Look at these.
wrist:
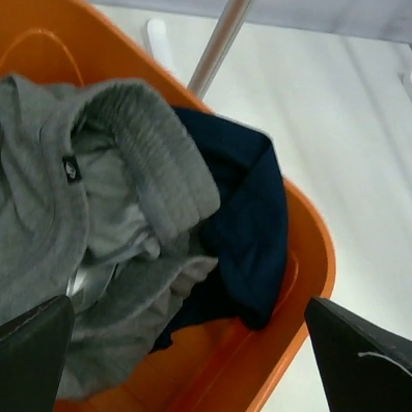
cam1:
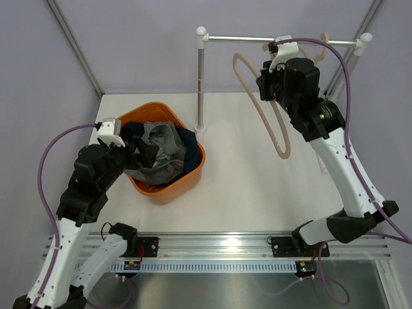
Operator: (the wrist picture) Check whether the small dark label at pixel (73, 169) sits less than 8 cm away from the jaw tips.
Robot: no
